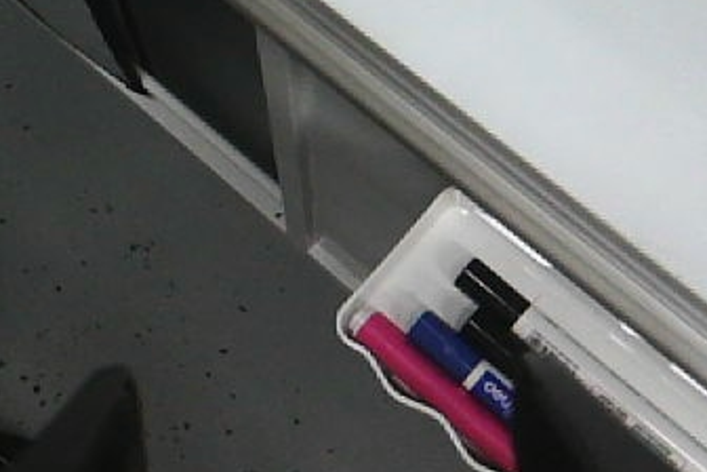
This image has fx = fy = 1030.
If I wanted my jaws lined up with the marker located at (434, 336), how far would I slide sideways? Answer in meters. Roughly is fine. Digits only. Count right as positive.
+0.05
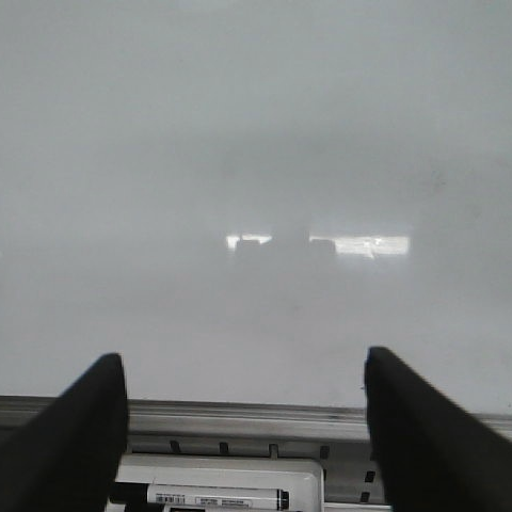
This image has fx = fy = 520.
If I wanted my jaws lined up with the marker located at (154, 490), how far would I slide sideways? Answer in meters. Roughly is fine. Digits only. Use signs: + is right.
-0.07
